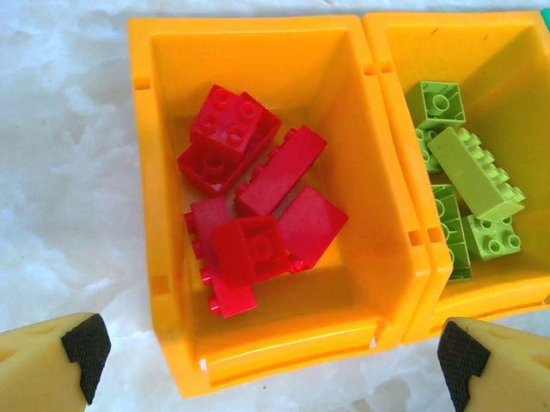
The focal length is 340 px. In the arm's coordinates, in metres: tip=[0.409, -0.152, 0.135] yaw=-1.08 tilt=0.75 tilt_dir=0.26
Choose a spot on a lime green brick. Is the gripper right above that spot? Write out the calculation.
Lime green brick: at (491, 199)
Where the gripper would land: (236, 318)
Error right in the image ~ 0.149 m
Error up in the image ~ 0.068 m
Image right, in the arm's axes = (cos(yaw), sin(yaw)) = (cos(-1.08), sin(-1.08)) = (0.471, -0.882)
Image up, in the arm's axes = (-sin(yaw), cos(yaw)) = (0.882, 0.471)
Move = error right * image right + error up * image up = 0.149 * (0.471, -0.882) + 0.068 * (0.882, 0.471) = (0.130, -0.099) m
New position = tip + move = (0.409, -0.152) + (0.130, -0.099) = (0.539, -0.251) m
Distance to move = sqrt(0.130**2 + (-0.099)**2) = 0.163 m
Lined up (within 0.02 m)? 0.163 >= 0.02, so no
